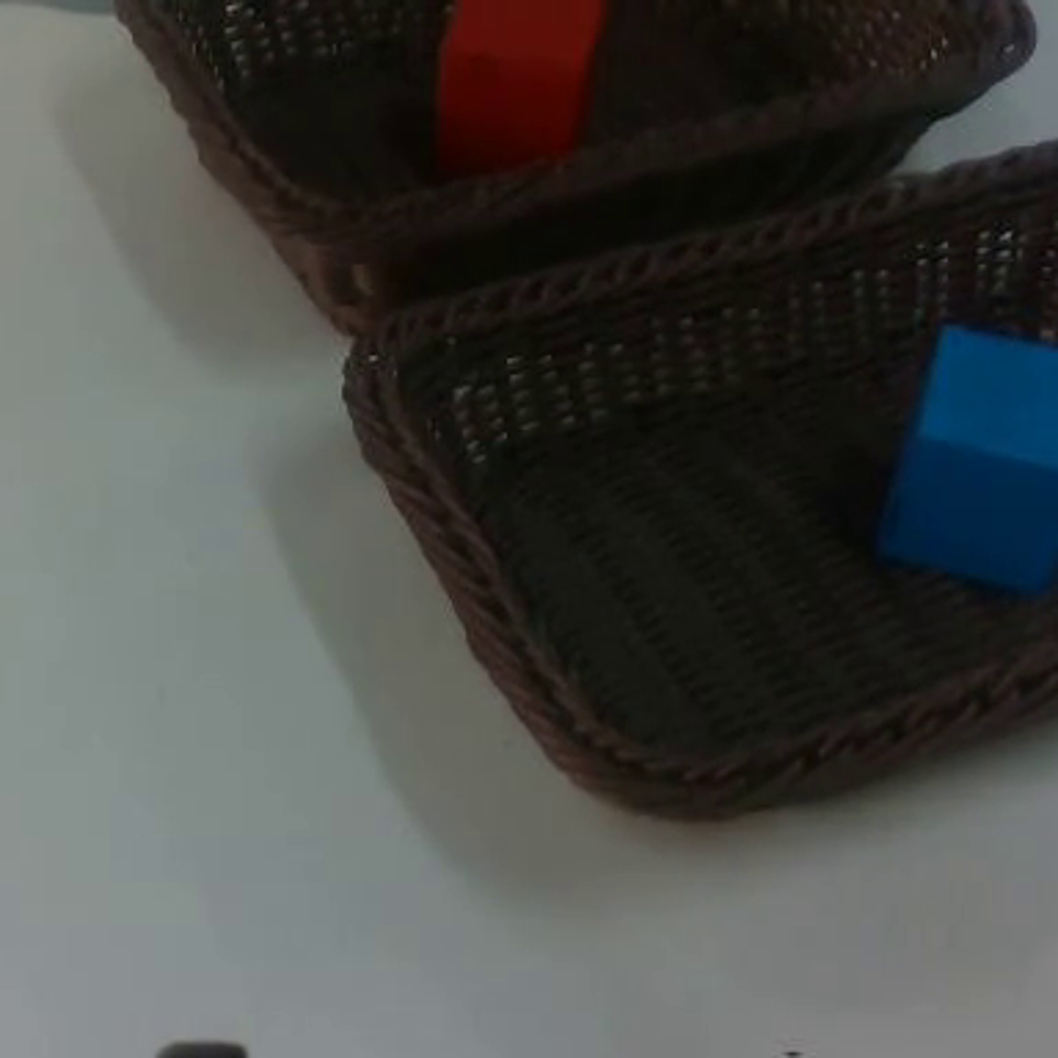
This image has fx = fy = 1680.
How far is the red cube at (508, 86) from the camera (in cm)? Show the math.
Real size ≈ 5.1 cm
Endpoints: (439, 86), (588, 86)
Apparent size = 588 − 439 = 149 px
Distance = focal length × real size / apparent size = 1680 × 5.1 / 149 = 57.5 cm
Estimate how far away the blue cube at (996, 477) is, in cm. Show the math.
Real size ≈ 6.9 cm
Endpoints: (969, 578), (1033, 342)
Apparent size = √((1033 − 969)² + (578 − 342)²) = 245 px
Distance = focal length × real size / apparent size = 1680 × 6.9 / 245 = 47.3 cm
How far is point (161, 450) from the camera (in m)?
0.558
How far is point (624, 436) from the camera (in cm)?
54.0
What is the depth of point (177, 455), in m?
0.557
